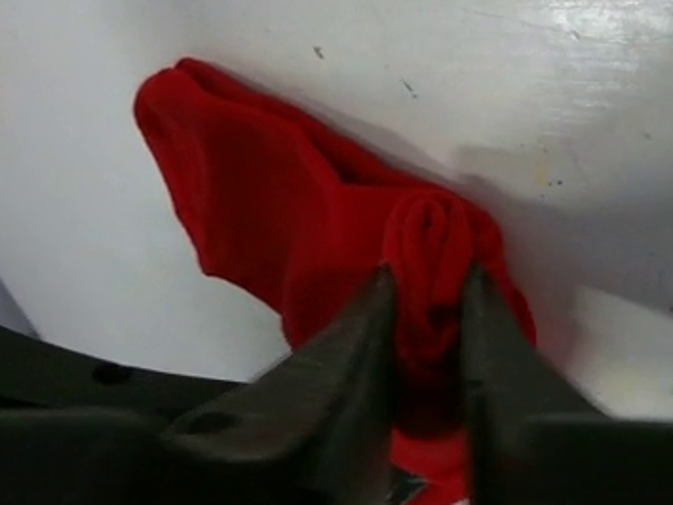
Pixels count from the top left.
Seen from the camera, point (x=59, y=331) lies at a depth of 59 centimeters.
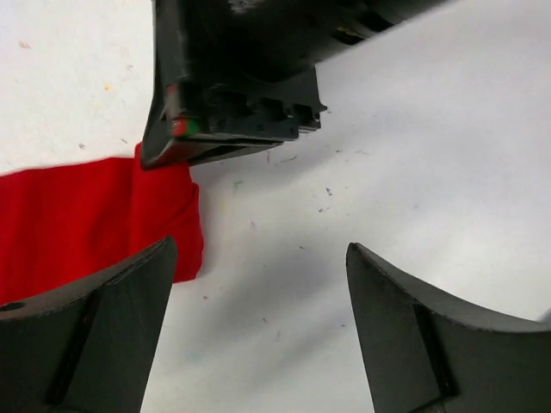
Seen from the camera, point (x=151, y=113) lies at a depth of 18 centimeters.
